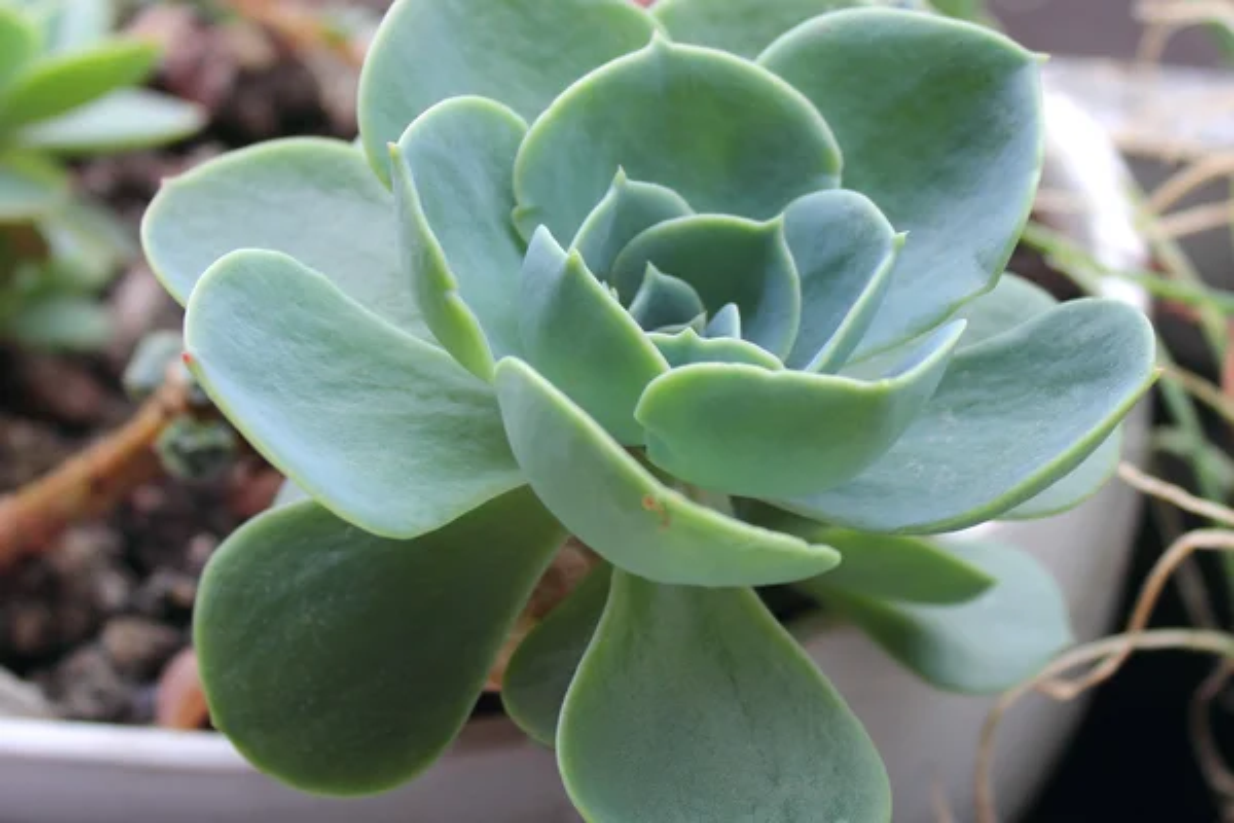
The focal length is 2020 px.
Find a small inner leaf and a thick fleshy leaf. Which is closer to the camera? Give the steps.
Small inner leaf: at (636, 498), depth ≈ 18.0 cm
Thick fleshy leaf: at (1002, 422), depth ≈ 21.3 cm
Depths: 18.0 < 21.3
Closer to the camera: small inner leaf
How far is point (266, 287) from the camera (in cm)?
20.4
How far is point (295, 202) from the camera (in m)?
0.23
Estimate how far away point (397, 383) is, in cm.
21.5
